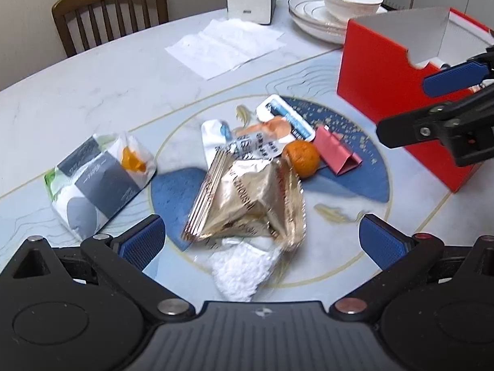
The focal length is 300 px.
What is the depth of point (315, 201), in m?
0.276
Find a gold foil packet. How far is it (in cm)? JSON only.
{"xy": [244, 197], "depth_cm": 23.3}
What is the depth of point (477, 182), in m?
0.287
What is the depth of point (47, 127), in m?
0.352
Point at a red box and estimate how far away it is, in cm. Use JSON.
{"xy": [394, 49], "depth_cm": 28.5}
